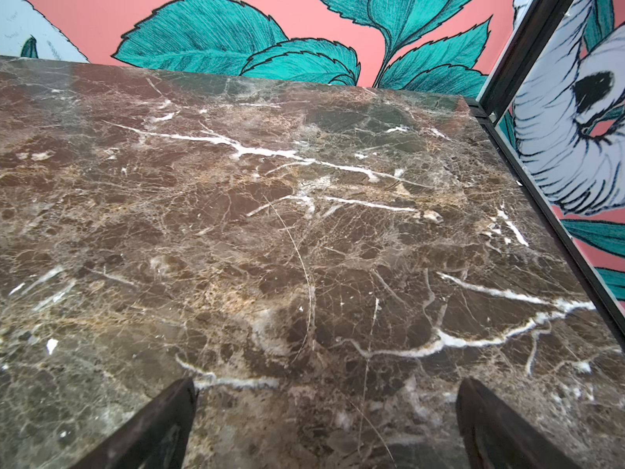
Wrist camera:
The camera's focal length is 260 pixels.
From the camera's point of view, which is nearer: the spot at (x=30, y=434) or the spot at (x=548, y=31)?
the spot at (x=30, y=434)
Taking depth into account, what's the distance between the spot at (x=30, y=434) and the spot at (x=589, y=437), in mm?
roughly 292 millimeters
Which is further off, the spot at (x=589, y=437) or the spot at (x=54, y=205)?
the spot at (x=54, y=205)
Report the point-to-point distance between the spot at (x=100, y=432) and the spot at (x=458, y=147). Give it in mm.
roughly 362 millimeters
Compare the depth of the spot at (x=458, y=147) and the spot at (x=100, y=432); which is closer to the camera?
the spot at (x=100, y=432)
Range to the spot at (x=614, y=55), in mm?
roughly 254 millimeters
In three-dimensional space, how far apart are the spot at (x=548, y=31) and the spot at (x=614, y=55), in mm?
roughly 92 millimeters
